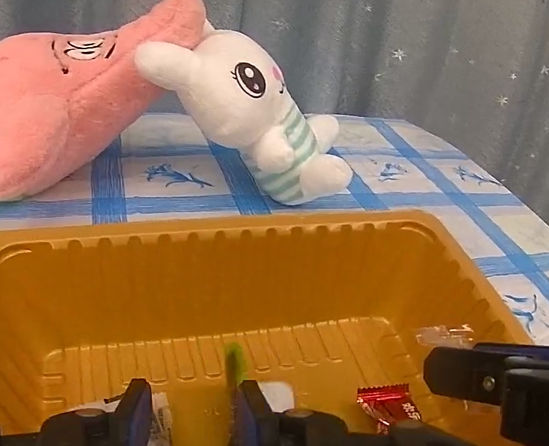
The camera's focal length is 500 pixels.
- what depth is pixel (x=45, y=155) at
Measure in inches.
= 12.2
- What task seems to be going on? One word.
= Sorting
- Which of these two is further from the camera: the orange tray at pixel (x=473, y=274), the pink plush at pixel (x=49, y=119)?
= pink plush
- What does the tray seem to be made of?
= Plastic
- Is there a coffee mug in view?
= No, there isn't.
